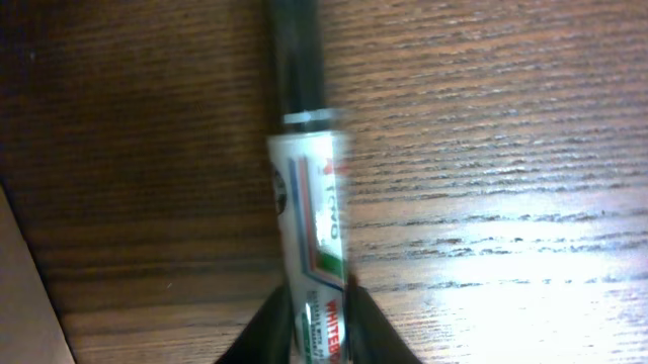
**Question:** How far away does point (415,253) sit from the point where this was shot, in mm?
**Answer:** 94 mm.

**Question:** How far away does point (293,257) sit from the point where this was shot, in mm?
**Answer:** 87 mm.

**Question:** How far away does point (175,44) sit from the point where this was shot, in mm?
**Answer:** 82 mm.

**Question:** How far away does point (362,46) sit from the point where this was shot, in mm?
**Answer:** 81 mm.

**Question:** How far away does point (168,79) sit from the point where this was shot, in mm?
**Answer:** 84 mm.

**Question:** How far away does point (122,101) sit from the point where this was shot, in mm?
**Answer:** 85 mm.

